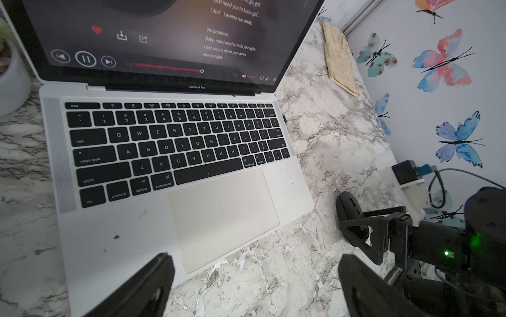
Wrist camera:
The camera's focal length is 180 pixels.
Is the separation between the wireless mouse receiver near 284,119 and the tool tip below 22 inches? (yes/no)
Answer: Yes.
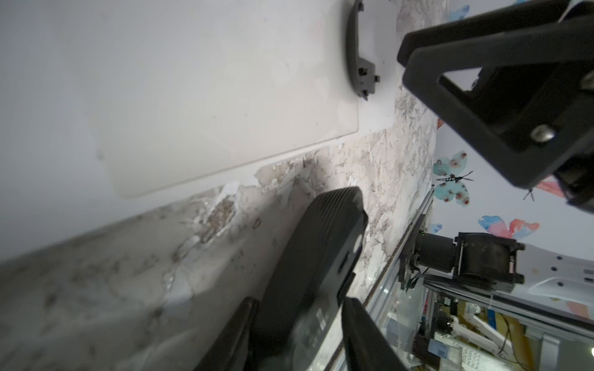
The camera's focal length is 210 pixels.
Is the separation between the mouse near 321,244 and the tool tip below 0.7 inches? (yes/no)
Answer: No.
